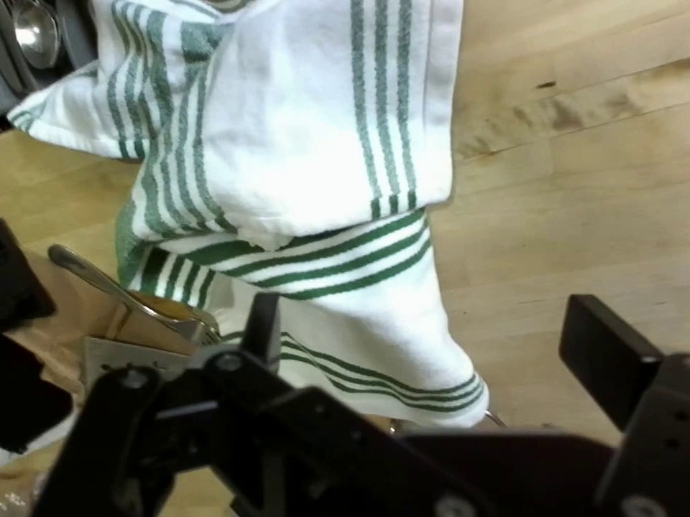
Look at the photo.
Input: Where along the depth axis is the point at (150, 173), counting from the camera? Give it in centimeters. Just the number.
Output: 34.5
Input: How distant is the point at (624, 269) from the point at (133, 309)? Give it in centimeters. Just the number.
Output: 38.8
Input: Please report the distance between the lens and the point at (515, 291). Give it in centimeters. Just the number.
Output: 36.6
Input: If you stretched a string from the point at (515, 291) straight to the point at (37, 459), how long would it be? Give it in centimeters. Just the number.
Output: 61.6
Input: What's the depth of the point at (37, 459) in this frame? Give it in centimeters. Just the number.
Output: 64.1
